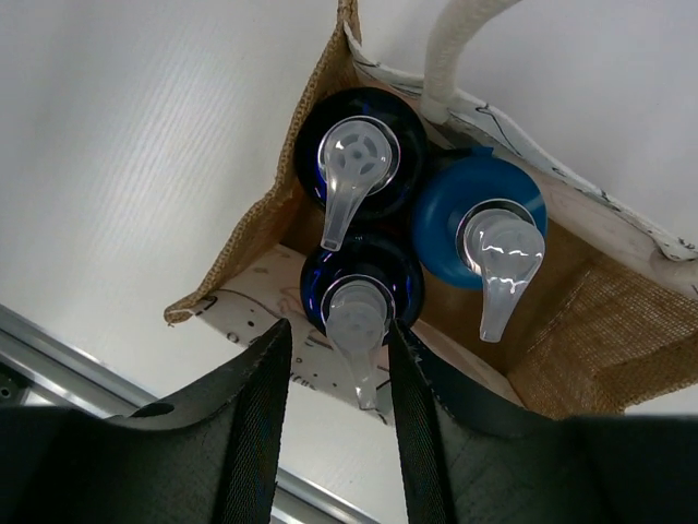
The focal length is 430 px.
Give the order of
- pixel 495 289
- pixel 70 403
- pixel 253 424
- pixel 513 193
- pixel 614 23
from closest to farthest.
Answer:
pixel 253 424 → pixel 495 289 → pixel 513 193 → pixel 614 23 → pixel 70 403

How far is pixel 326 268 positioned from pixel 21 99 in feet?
0.960

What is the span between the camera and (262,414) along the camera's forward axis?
0.094 m

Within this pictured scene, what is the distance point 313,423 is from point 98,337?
0.192 meters

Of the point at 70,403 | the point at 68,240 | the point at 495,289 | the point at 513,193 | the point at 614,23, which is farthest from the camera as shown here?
the point at 70,403

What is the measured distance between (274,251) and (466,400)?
204 mm

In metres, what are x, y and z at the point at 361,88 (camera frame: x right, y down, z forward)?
(0.005, -0.067, 0.162)

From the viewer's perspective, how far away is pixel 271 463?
10.5 cm

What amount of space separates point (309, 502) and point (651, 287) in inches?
12.56

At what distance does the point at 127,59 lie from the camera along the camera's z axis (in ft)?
0.978

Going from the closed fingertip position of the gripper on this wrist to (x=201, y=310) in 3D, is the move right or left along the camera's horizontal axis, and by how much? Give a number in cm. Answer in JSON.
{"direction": "left", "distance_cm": 5.5}

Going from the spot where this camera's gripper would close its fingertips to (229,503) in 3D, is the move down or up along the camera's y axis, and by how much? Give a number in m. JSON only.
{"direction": "down", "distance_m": 0.019}

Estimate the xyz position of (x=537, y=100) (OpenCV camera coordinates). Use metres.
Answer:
(0.126, -0.110, 0.284)

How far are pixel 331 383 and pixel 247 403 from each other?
0.101 m

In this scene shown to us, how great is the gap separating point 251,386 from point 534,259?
0.091 m

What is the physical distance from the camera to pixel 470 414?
71mm

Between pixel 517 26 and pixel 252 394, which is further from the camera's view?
pixel 517 26

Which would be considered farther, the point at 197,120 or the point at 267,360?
the point at 197,120

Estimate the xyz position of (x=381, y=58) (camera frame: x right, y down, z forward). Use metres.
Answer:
(0.022, -0.139, 0.286)

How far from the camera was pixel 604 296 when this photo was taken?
9.82 inches

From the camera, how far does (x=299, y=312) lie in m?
0.196

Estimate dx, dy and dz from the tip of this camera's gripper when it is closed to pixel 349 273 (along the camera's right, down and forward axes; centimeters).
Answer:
(0.4, -1.7, 2.3)

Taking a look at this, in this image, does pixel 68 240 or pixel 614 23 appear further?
pixel 68 240

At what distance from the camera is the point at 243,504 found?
0.078 m

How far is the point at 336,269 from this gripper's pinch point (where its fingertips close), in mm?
35

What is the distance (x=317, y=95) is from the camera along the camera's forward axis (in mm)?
150

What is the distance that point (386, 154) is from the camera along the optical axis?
0.128m
